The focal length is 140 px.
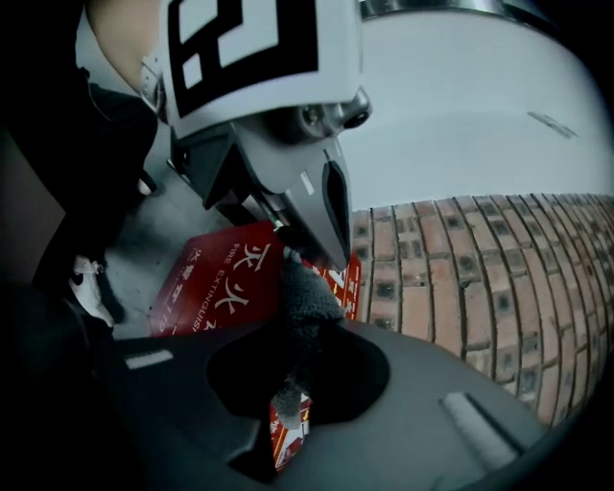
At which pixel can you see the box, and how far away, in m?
[222,279], 0.200 m

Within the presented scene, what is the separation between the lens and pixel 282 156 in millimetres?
68

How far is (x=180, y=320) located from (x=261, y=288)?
0.672ft

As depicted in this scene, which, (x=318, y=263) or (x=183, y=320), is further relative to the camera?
(x=183, y=320)

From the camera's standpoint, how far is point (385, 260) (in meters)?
0.30

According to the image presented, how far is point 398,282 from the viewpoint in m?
0.26

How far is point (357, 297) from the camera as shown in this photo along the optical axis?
0.841 feet

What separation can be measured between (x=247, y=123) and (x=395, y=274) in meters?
0.33

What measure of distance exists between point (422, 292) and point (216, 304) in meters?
0.34

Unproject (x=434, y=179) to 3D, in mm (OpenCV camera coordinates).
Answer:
(342, -161, 292)

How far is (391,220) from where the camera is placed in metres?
0.35

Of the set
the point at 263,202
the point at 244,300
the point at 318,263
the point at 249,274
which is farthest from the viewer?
the point at 249,274

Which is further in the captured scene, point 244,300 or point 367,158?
point 367,158

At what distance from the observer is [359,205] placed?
419 millimetres

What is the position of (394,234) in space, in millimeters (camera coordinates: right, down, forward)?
(221, -15, 322)

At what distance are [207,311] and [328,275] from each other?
176 millimetres

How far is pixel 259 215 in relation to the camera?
1.978 ft

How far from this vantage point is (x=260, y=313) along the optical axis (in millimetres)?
131

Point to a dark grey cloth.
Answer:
(301,297)
